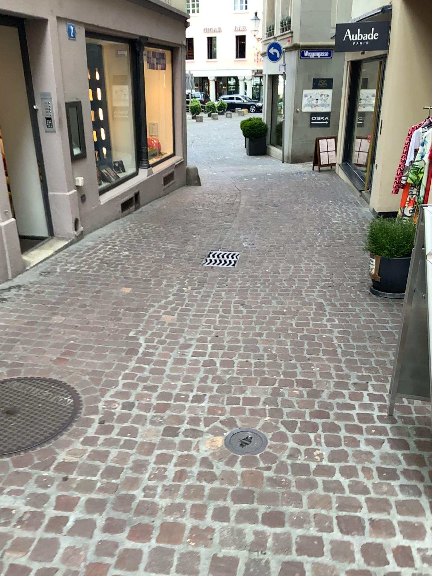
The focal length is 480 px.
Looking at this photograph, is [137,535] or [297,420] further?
[297,420]

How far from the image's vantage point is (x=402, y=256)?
4.08 metres

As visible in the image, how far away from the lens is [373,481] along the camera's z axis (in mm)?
2066

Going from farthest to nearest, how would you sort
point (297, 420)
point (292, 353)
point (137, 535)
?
point (292, 353) > point (297, 420) > point (137, 535)

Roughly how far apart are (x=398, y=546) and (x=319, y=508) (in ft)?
1.03

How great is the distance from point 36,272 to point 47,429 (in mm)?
2750

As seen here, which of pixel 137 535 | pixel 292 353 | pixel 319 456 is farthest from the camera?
pixel 292 353

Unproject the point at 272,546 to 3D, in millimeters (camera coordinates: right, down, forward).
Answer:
(212, 981, 1773)

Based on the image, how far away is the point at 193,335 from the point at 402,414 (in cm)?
161

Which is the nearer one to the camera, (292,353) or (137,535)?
(137,535)

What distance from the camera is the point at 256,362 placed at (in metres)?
3.19

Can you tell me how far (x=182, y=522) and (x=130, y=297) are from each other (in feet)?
8.61

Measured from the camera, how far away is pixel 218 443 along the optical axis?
2.38 m

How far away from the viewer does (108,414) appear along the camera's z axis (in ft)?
8.62

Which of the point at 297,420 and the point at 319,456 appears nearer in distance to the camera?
the point at 319,456

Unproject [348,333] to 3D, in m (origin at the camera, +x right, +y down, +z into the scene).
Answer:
(0.99, 0.38, 3.55)

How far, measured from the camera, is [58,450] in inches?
92.0

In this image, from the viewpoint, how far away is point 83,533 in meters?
1.87

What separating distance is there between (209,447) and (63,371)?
1.20 metres

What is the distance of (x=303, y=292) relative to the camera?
4.38 metres

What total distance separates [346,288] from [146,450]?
8.90 feet

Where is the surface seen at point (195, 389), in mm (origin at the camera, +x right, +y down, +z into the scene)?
(-116, 646, 2879)

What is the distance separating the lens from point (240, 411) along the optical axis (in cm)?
264
